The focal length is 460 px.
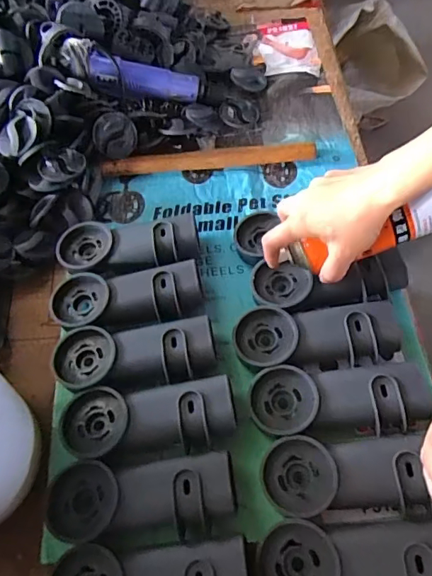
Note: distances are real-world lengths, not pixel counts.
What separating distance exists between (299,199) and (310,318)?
0.122 m

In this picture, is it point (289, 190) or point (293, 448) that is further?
point (289, 190)

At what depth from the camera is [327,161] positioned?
2.052 feet

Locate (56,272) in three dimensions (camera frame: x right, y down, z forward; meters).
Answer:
(-0.195, -0.019, 0.564)

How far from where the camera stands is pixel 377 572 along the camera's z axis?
361mm

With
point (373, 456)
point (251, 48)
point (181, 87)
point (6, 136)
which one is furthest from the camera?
point (251, 48)

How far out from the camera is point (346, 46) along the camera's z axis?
1289 millimetres

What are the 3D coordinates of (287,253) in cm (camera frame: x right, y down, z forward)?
(7.2, -3.5, 46.5)

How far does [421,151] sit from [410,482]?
27.0cm

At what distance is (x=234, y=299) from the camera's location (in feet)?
1.746

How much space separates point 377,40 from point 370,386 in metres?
1.186

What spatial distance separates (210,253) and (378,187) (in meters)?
0.234

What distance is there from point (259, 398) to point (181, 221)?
226mm

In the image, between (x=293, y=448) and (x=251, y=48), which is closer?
(x=293, y=448)

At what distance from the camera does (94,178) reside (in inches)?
24.17

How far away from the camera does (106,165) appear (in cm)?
62.3

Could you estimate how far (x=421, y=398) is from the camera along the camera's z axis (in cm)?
42.2

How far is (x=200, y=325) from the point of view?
47.1 centimetres

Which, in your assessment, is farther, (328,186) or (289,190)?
(289,190)

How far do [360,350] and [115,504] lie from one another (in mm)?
271

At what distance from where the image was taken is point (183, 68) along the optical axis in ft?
2.301

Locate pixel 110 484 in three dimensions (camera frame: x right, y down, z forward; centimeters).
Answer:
(-9.4, 17.4, 40.9)

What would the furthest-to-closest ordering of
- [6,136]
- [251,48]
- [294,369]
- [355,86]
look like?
[355,86] → [251,48] → [6,136] → [294,369]
